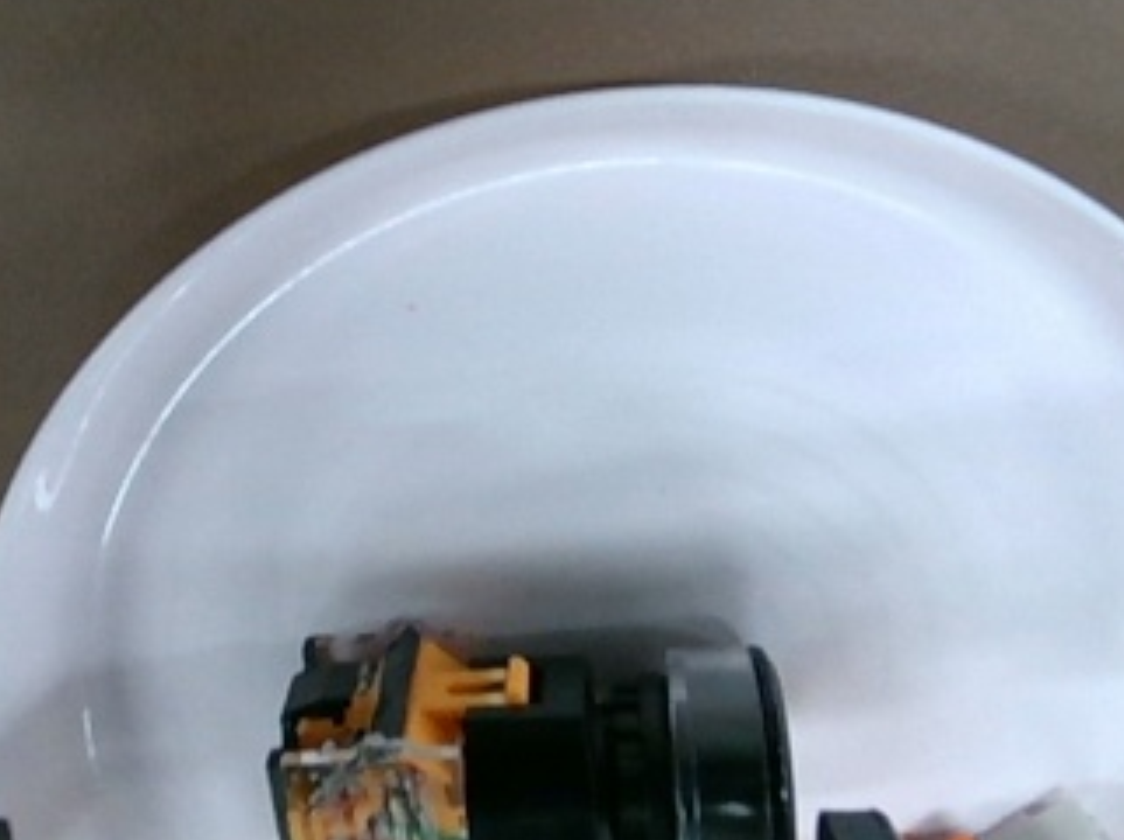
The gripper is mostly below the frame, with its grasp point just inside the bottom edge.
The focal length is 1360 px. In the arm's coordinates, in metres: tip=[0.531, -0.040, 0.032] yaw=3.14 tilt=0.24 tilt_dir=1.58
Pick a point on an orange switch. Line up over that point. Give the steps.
Orange switch: at (516, 785)
Going straight down, the gripper lands at: (419, 779)
Error right in the image ≈ 0.012 m
Error up in the image ≈ 0.000 m
Image right, in the arm's axes = (cos(yaw), sin(yaw)) = (cos(3.14), sin(3.14)) = (-1.000, 0.002)
Image up, in the arm's axes = (-sin(yaw), cos(yaw)) = (-0.002, -1.000)
Move = error right × image right + error up × image up = 0.012 × (-1.000, 0.002) + 0.000 × (-0.002, -1.000) = (-0.012, 0.000) m
Goal = tip + move = (0.531, -0.040) + (-0.012, 0.000) = (0.519, -0.040) m
Distance to move = √((-0.012)² + 0.000²) = 0.012 m
Lined up before the move (within 0.02 m)? 0.012 < 0.02, so yes
